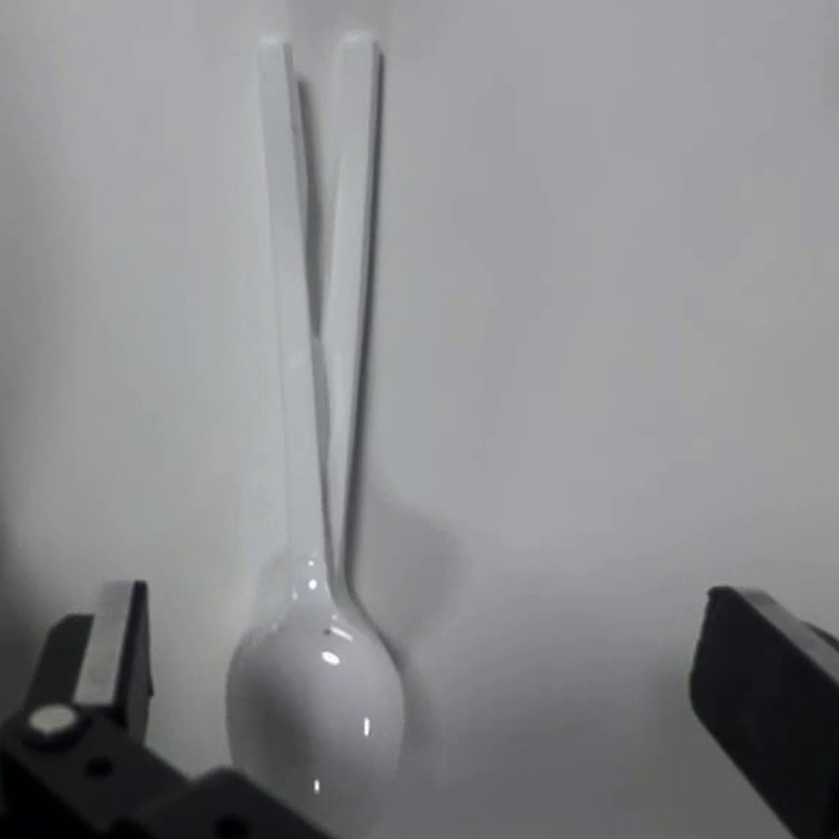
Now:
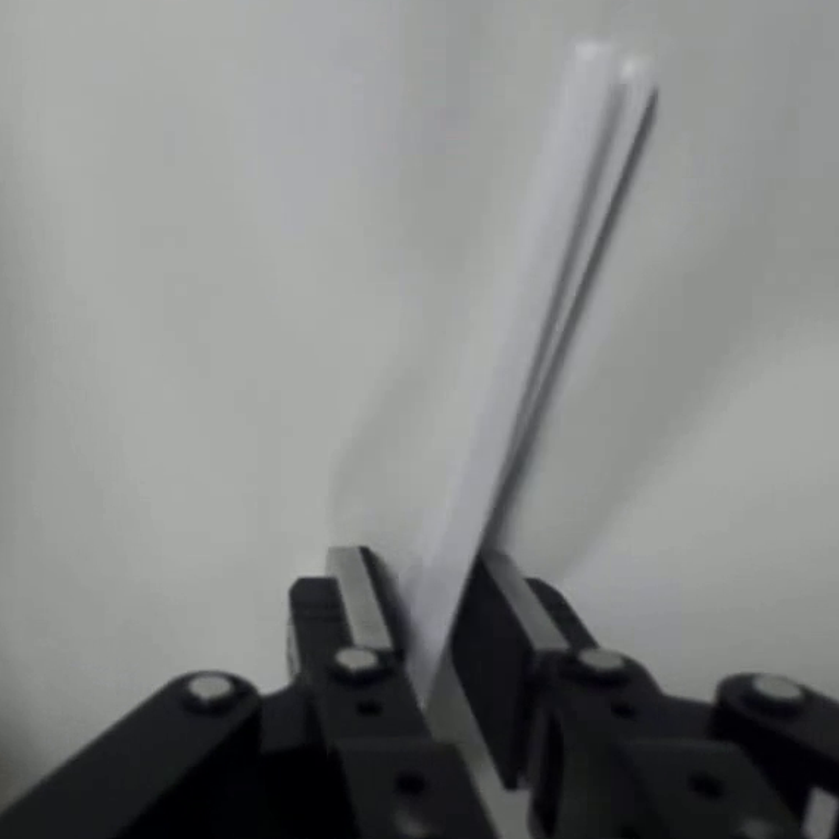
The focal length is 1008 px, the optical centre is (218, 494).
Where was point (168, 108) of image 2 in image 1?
[178, 99]
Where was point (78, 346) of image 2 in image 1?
[108, 292]
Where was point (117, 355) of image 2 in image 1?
[138, 298]
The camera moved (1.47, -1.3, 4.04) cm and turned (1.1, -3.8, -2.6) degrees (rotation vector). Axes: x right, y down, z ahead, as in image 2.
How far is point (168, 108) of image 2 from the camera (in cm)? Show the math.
Match in image 1: (178, 99)
Lens distortion: small
Without the rotation = (178, 99) rotated by (-1.1, 3.8, 2.6) degrees = (262, 121)
Disparity in x = 262 − 168 = 94 px
Pixels from centre = 262 − 218 = 44 px
Depth = (focal length × move right − pixels from centre × move ahead) ÷ disparity = (1008 × 1.47 − 44 × 4.04) ÷ 94 = (1481.76 − 177.76) ÷ 94 = 1304 ÷ 94 = 13.9 cm
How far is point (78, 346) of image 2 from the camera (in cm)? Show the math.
Match in image 1: (108, 292)
Lens distortion: small
Without the rotation = (108, 292) rotated by (-1.1, 3.8, 2.6) degrees = (184, 310)
Disparity in x = 184 − 78 = 106 px
Pixels from centre = 184 − 218 = -34 px
Depth = (focal length × move right − pixels from centre × move ahead) ÷ disparity = (1008 × 1.47 − (-34) × 4.04) ÷ 106 = (1481.76 − (-137.36)) ÷ 106 = 1619.12 ÷ 106 = 15.3 cm
